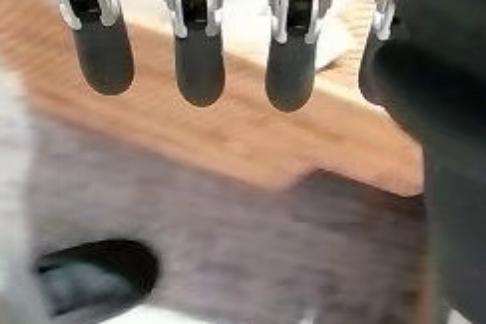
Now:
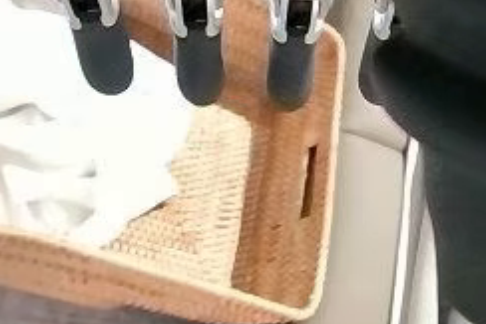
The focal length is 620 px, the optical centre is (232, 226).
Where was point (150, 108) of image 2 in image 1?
out of view
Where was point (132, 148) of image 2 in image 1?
hidden
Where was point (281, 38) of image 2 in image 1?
on the gripper
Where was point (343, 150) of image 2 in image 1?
out of view
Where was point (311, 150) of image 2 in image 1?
out of view
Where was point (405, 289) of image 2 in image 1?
out of view
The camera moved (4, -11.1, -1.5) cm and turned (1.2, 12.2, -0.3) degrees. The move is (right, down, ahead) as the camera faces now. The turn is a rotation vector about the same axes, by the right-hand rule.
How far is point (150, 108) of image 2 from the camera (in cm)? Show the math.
In image 1: out of view, so can't triangulate
Estimated depth ≈ 57.9 cm
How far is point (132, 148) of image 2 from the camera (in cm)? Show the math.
In image 1: hidden, so can't triangulate
Estimated depth ≈ 56.5 cm
